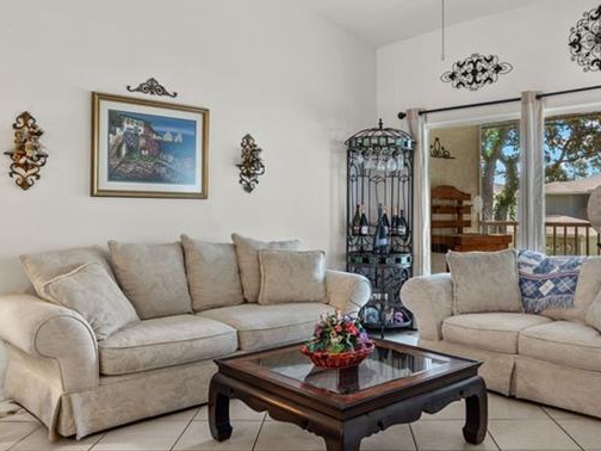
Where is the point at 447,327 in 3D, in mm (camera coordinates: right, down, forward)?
(1028, 701, 3816)

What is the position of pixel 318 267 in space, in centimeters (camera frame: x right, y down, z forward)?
(16, 33, 446)

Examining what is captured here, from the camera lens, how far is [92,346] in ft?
10.1

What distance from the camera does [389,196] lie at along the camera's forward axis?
5865mm

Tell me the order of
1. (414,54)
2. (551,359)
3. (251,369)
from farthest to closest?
(414,54) → (551,359) → (251,369)

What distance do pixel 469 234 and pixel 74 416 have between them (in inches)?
163

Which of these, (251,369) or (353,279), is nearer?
(251,369)

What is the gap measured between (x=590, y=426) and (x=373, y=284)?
264 cm

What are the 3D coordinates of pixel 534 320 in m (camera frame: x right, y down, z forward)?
(1.56, 0.62, 3.62)

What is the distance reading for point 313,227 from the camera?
18.0 feet

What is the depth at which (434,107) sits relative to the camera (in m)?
5.47

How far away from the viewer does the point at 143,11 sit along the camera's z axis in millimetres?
4314

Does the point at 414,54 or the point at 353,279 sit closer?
the point at 353,279

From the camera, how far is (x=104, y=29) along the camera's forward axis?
4119 millimetres

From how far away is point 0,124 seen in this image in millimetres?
3690

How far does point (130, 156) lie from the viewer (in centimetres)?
429

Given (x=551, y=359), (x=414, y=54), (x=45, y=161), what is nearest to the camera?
(x=551, y=359)

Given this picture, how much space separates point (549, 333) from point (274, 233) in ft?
8.59

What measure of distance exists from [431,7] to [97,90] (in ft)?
9.81

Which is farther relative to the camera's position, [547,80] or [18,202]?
[547,80]

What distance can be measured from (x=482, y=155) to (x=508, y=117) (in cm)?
75

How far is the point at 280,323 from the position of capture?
151 inches

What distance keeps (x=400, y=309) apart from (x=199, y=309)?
219 centimetres
